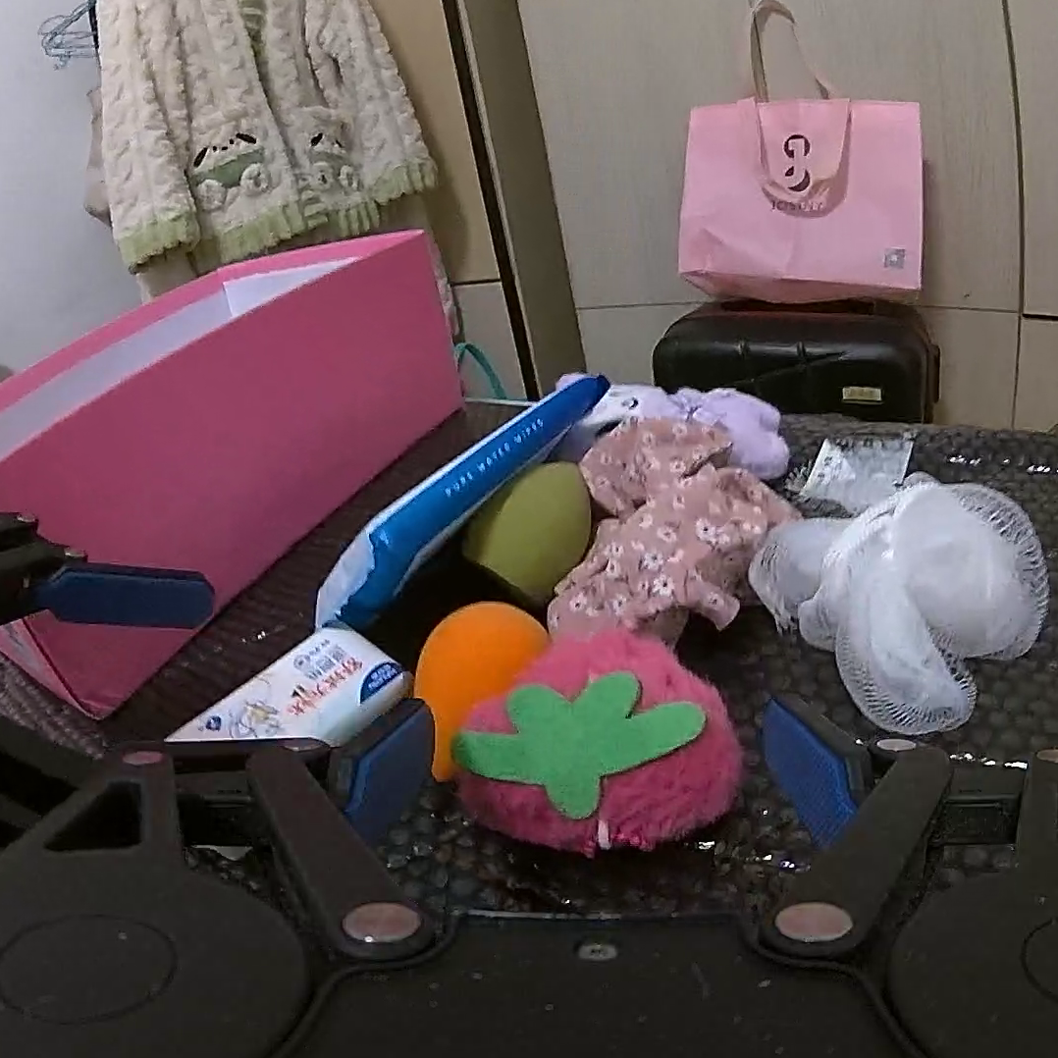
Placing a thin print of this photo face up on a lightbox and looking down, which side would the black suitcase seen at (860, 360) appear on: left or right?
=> Right
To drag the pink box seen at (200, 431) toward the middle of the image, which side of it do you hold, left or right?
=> Right
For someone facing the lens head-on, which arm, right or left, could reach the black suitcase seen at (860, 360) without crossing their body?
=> Left
